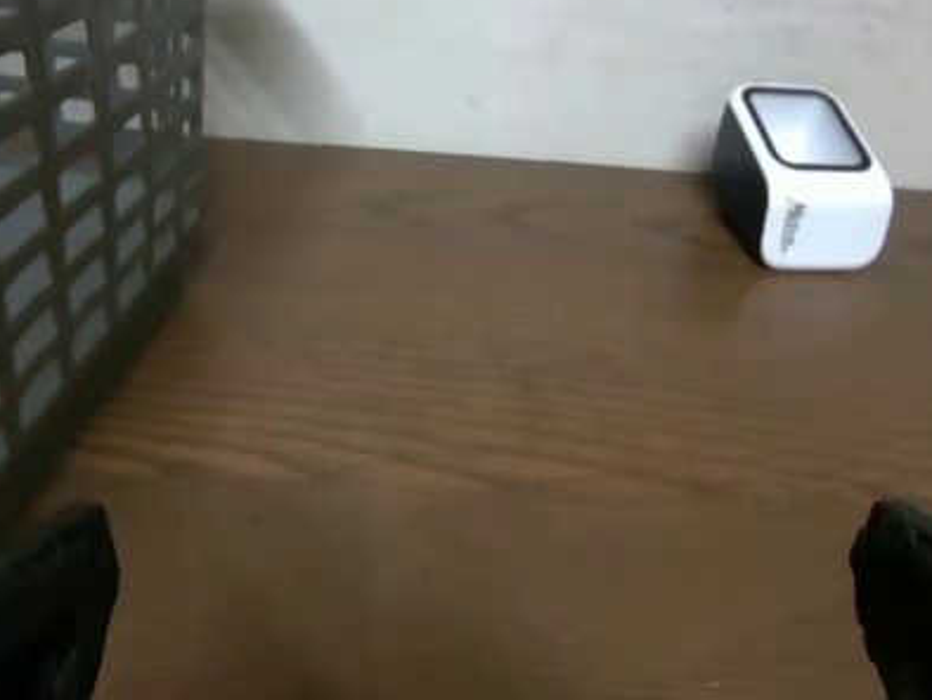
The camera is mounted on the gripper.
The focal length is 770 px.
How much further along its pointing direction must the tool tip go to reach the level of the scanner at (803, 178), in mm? 374 mm.
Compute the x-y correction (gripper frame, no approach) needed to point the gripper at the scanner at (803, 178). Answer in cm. 19.7 cm to the right; 8.0 cm down.
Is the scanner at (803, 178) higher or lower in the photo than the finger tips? Higher.
